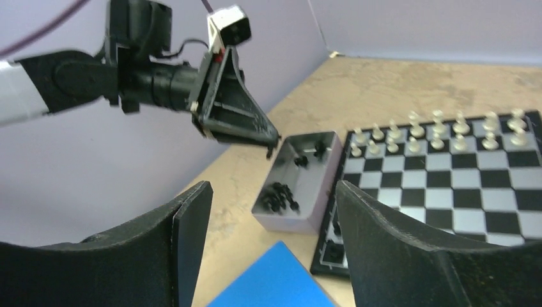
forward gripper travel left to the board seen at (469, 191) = 10.6 cm
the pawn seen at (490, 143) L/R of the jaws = Right
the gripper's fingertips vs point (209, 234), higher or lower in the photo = Higher
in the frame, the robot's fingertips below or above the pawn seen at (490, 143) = Below
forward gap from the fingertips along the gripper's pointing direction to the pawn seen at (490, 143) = 17.2 cm
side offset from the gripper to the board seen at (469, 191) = 25.1 cm right
